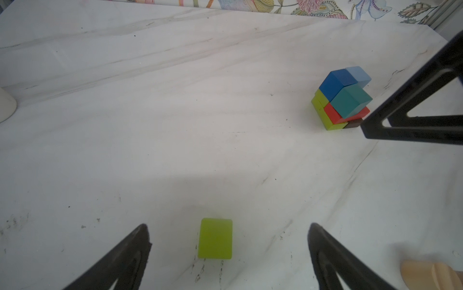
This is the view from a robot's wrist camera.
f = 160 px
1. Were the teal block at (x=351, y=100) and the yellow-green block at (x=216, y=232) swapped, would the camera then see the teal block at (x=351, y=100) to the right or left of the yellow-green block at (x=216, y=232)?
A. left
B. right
A.
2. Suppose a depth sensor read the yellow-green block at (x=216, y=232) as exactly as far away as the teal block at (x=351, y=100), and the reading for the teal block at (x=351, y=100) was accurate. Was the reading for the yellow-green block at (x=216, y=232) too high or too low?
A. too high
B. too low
A.
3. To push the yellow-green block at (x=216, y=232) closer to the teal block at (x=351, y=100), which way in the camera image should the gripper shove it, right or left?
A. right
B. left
A.
